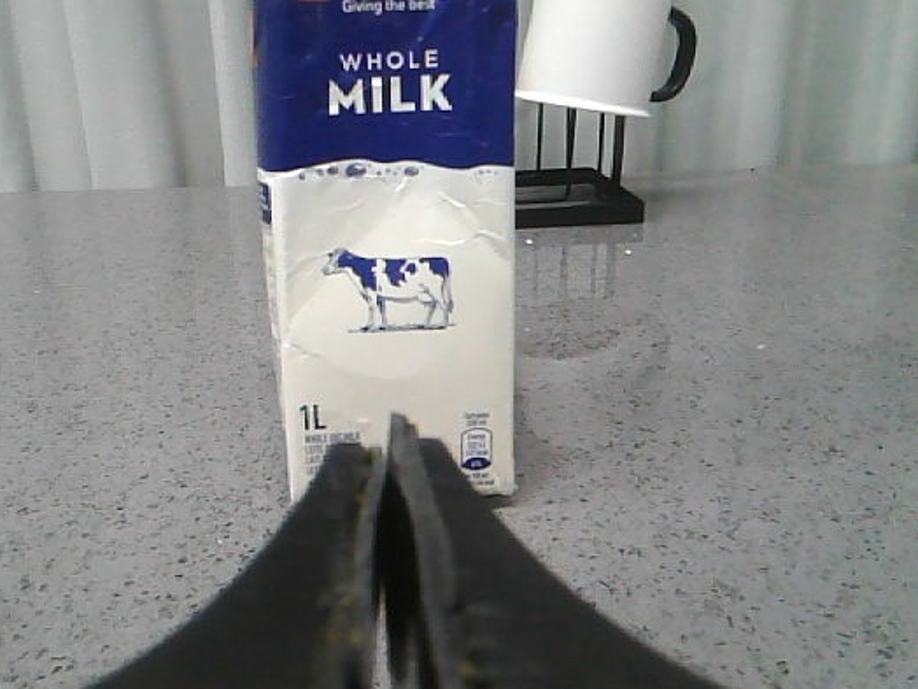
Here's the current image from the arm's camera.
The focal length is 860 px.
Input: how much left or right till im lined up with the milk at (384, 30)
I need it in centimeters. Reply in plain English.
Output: Roughly 0.3 cm right.
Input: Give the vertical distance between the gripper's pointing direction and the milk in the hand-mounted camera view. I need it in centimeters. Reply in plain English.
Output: Roughly 5.8 cm up.
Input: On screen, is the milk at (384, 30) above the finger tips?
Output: Yes.
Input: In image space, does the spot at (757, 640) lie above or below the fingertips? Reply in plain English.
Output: The spot at (757, 640) appears below the fingertips in the photo.
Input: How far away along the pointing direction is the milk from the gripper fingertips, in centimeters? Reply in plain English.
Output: Something like 15.5 cm.
